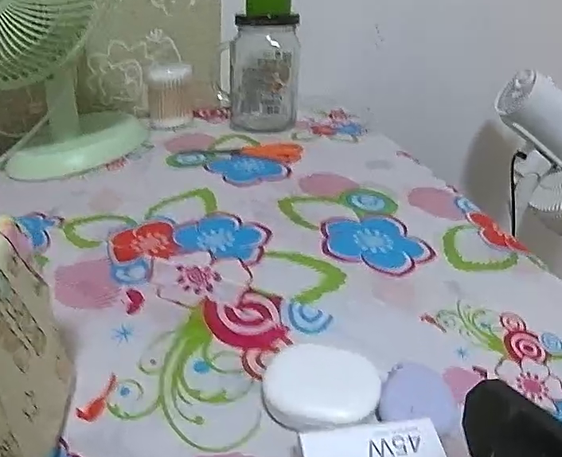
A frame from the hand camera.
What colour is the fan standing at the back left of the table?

The fan is pale green.

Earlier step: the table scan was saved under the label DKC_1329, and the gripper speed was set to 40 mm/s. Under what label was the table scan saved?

The table scan was saved under the label DKC_1329.

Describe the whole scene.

A table against a wall is covered with a white cloth printed with colourful flowers and swirls. A desk fan, a small tub and a glass jar with a handle stand at the back, with a patterned beige object at the left edge. Near the front are a white oval item, a lilac rounded one and a white box, and a white device stands off to the right.

So is the white oval case @ (321,387) further from the camera than 90 millimetres, would you say? Return a boolean.

True

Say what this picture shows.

It shows a table with a bright floral cover, holding a fan, a glass jar and a few small items.

